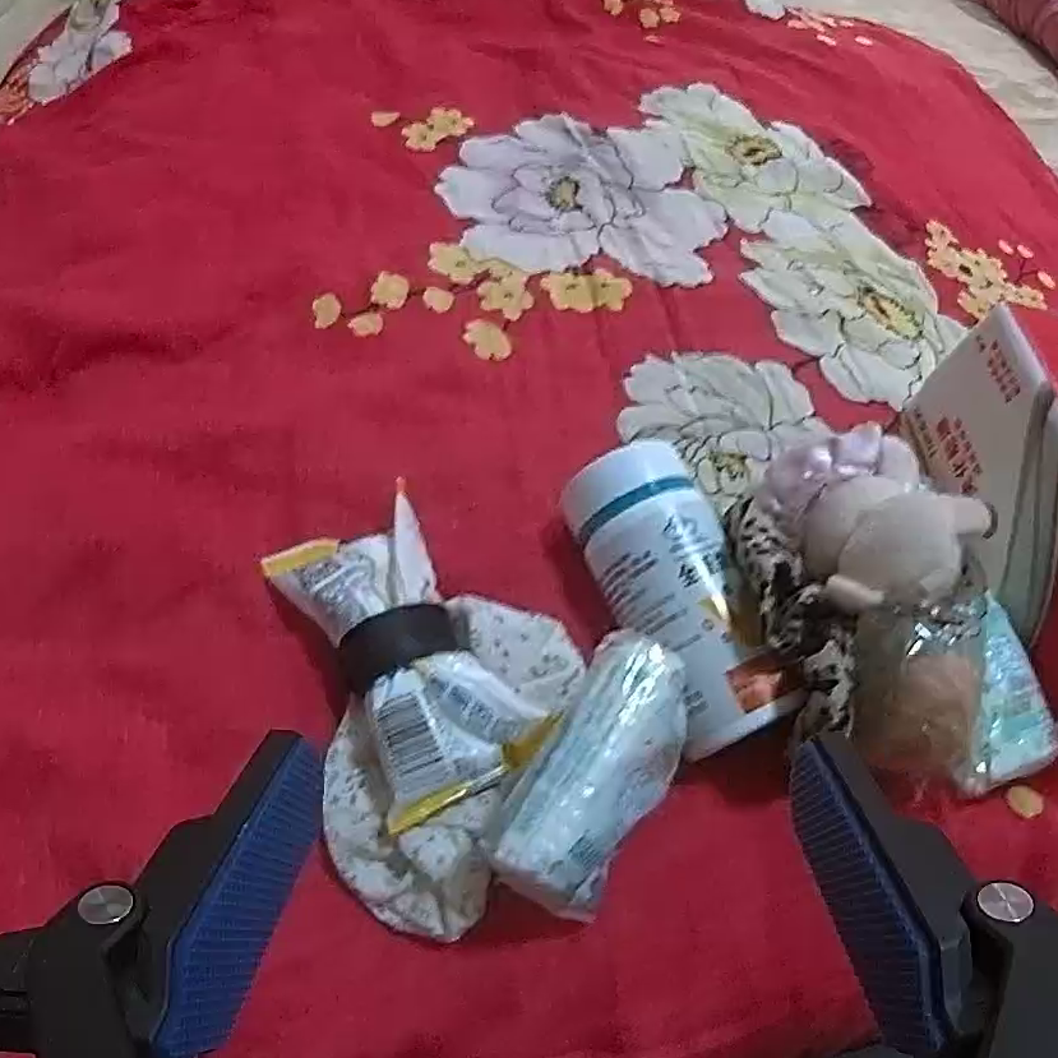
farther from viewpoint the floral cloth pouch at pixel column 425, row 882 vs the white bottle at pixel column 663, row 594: The white bottle
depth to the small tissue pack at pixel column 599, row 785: 201 mm
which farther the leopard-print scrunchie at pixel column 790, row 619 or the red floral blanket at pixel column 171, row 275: The red floral blanket
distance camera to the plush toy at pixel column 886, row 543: 237 mm
